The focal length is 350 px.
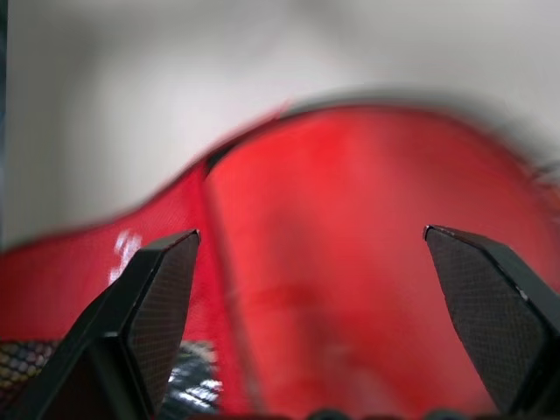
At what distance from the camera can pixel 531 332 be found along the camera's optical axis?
61 mm

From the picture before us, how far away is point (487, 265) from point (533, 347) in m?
0.018

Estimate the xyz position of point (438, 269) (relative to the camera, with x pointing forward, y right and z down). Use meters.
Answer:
(0.097, 0.046, 0.017)

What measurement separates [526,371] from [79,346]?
0.078 metres

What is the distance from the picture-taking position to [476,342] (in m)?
0.078

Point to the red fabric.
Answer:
(350,262)

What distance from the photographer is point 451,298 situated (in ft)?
0.295

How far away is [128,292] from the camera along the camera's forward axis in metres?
0.066

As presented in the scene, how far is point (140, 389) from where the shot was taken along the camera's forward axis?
0.210ft

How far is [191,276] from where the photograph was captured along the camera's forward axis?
9.6 centimetres

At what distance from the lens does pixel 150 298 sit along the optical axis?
0.219 ft

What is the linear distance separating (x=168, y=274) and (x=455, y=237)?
0.232 ft

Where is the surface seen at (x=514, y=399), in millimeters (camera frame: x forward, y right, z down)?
(65, 46, 36)

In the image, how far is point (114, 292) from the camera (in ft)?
0.216
